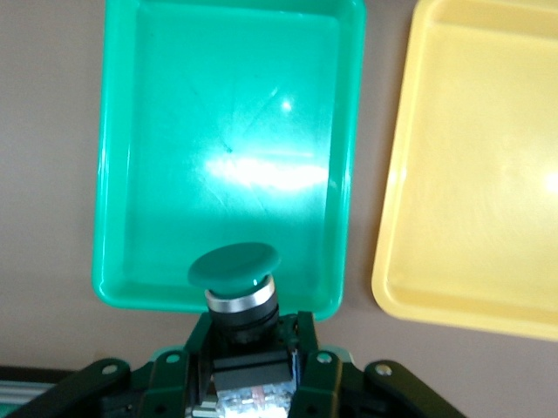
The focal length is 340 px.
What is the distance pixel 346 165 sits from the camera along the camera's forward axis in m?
0.335

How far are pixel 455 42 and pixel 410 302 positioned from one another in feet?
0.907

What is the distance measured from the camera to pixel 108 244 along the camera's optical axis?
0.340m

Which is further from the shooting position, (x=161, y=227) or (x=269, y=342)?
(x=161, y=227)

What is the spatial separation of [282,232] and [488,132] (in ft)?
0.800

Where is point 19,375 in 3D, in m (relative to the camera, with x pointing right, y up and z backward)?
(-0.280, -0.177, -0.359)

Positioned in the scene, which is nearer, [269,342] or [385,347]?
[269,342]

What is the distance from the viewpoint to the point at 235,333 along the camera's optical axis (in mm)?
135

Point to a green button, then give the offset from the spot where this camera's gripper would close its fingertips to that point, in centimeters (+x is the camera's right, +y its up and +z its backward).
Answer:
[236, 282], offset (-0.7, 3.2, 3.2)

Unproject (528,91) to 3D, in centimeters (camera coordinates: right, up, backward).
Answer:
(26.3, 12.6, -35.5)

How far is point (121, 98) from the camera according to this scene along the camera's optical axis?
342 mm

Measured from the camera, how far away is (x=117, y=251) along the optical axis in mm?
350

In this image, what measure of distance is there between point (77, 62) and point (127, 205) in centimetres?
15.9

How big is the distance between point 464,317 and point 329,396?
12.27 inches

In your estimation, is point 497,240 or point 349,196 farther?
point 497,240

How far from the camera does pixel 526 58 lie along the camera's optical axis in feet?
1.159

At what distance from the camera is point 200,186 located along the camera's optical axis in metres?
0.355

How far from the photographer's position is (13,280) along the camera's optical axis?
14.07 inches
